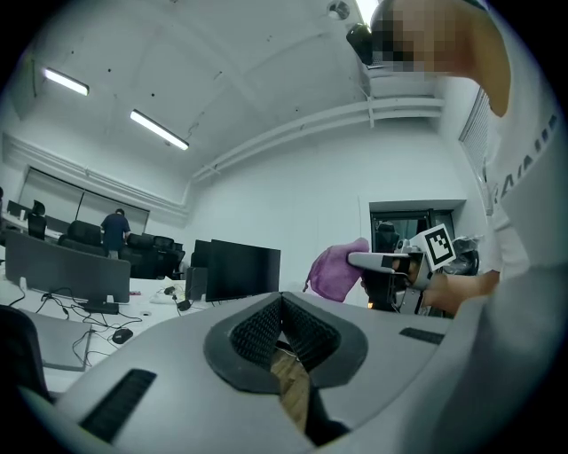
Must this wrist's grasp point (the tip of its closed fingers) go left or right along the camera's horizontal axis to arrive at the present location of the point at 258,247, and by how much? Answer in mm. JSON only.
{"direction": "left", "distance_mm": 175}

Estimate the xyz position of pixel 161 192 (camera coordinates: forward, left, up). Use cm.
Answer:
(266.3, 299.0, 85.5)

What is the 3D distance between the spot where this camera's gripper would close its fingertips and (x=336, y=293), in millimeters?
159

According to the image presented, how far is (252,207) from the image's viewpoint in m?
2.20

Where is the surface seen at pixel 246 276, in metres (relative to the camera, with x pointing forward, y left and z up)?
(0.874, 0.238, -0.341)

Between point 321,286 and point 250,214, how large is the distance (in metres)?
2.06

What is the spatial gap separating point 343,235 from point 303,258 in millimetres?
532

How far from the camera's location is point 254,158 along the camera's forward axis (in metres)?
2.55

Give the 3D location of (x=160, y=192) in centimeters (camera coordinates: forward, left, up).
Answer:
(262.4, 301.5, 84.9)

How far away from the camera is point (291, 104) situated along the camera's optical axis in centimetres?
169.4

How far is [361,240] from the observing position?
0.812ft

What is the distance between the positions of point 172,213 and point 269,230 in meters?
3.00

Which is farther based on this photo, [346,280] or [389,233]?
[389,233]

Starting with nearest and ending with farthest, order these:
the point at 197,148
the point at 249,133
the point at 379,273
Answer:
the point at 379,273
the point at 249,133
the point at 197,148

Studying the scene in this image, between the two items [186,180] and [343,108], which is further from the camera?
[186,180]

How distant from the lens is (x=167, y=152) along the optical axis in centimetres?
253.1

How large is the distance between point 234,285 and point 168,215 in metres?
3.54

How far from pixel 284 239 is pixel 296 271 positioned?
44.3cm

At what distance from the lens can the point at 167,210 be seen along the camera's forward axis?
9.556 ft

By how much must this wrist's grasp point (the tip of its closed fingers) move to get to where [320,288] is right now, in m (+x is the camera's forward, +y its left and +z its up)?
(0.120, -0.066, -0.062)

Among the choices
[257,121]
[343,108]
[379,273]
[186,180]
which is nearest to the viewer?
[379,273]

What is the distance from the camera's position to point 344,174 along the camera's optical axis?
1.54 m

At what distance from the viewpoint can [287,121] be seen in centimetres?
203.1

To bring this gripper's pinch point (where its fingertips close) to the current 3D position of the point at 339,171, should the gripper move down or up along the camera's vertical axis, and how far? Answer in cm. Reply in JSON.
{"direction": "up", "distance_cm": 76.9}

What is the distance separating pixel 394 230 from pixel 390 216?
0.17 metres

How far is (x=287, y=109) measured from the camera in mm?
1798

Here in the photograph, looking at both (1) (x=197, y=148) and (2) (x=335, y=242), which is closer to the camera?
(2) (x=335, y=242)
